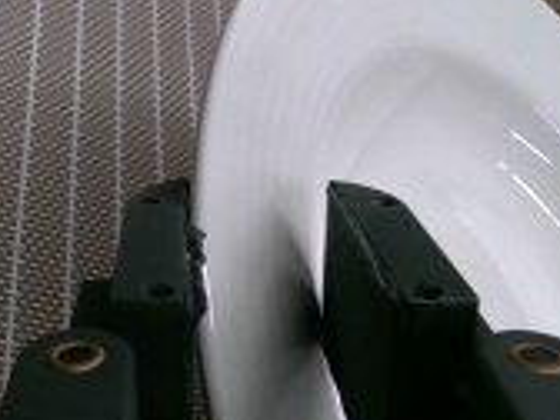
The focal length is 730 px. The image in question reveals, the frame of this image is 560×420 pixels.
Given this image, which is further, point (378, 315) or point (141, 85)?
point (141, 85)

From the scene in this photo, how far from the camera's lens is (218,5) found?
249mm

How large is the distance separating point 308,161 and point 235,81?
0.074ft

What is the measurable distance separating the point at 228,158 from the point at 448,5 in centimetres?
10.8

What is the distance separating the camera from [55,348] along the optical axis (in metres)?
0.070

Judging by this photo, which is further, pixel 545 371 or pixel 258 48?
pixel 258 48

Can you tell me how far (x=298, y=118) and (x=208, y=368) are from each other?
5.1cm

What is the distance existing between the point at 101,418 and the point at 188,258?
0.027 meters

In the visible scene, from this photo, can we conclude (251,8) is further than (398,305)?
Yes

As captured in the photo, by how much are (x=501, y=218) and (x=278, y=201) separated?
114mm

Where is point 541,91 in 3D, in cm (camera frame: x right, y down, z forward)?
(7.1, -3.2, 20.6)

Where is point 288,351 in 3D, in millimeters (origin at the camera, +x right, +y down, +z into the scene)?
(1, 18, 95)

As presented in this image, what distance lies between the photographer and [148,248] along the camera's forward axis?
8.5 centimetres

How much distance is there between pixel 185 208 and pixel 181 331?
0.023m

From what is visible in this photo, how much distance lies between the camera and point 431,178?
0.189 metres

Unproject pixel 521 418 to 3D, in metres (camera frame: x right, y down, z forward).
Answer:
(0.021, 0.018, 0.066)

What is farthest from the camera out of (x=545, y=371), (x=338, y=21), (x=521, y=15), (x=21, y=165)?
(x=521, y=15)

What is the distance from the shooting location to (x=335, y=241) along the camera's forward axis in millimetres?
97

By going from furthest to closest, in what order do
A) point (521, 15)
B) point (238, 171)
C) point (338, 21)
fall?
point (521, 15)
point (338, 21)
point (238, 171)

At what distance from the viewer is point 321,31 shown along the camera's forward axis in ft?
0.448

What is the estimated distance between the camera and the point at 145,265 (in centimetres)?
8.2

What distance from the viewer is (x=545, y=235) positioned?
208 millimetres

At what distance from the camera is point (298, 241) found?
0.108 m
